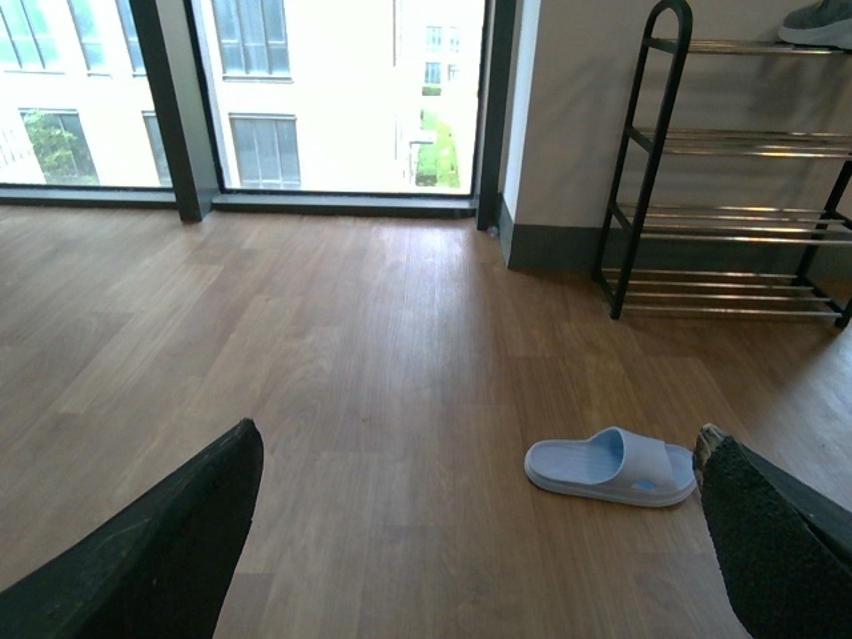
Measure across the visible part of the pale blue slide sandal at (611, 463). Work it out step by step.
True size: about 10.2 cm
Endpoints: (606, 499), (617, 428)
Size in the image = sqrt((617 - 606)^2 + (499 - 428)^2) = 72 px
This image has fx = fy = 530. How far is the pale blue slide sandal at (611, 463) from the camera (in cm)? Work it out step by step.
Depth = focal length * true size / size in the image = 530 * 10.2 / 72 = 75.1 cm
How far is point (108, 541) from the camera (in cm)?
6.8
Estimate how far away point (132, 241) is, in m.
1.432
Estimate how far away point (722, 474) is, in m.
0.090
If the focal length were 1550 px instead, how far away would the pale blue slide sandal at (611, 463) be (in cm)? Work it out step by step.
Depth = focal length * true size / size in the image = 1550 * 10.2 / 72 = 219.6 cm
